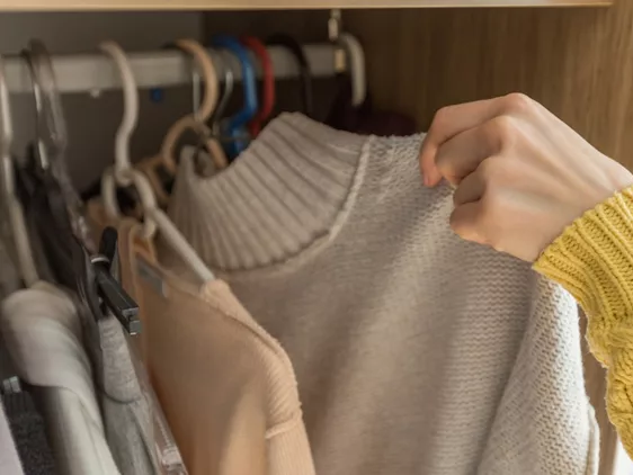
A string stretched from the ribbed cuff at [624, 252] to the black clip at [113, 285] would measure thirty-seven centimetres.
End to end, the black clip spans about eight centimetres.
